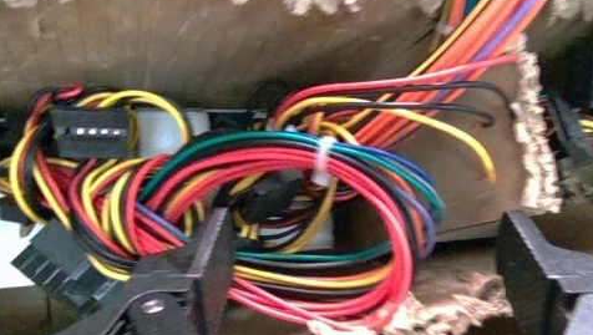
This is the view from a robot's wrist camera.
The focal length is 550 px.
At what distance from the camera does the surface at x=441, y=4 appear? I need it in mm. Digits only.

168

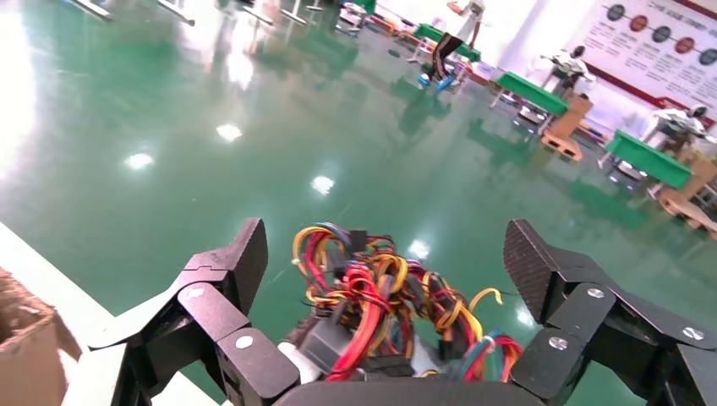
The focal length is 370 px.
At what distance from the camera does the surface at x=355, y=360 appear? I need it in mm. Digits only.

258

